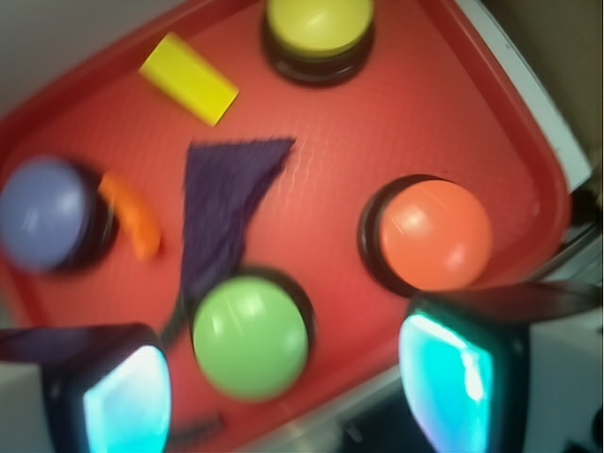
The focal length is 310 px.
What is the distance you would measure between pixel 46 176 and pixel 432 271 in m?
0.269

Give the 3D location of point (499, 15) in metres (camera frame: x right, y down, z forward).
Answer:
(0.203, -0.205, 0.268)

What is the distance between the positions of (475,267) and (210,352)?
0.177 meters

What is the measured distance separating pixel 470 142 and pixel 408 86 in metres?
0.067

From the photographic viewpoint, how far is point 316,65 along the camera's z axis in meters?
0.224

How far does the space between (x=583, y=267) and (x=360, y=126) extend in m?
0.219

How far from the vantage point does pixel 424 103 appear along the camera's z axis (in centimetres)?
24.4

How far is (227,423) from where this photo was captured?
0.223 metres

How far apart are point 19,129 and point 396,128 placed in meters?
0.308

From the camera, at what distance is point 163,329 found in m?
0.229

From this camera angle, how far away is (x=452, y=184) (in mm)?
204

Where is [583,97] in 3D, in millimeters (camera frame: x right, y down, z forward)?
(258, -116, 238)

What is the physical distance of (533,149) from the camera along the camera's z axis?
0.767 feet

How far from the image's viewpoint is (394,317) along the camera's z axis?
0.750 ft

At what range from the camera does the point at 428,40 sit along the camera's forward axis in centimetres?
25.0

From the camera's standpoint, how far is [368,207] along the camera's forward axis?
8.86 inches

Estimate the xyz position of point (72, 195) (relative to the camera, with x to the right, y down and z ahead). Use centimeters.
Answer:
(-14.7, -2.4, 20.6)

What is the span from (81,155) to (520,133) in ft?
1.160
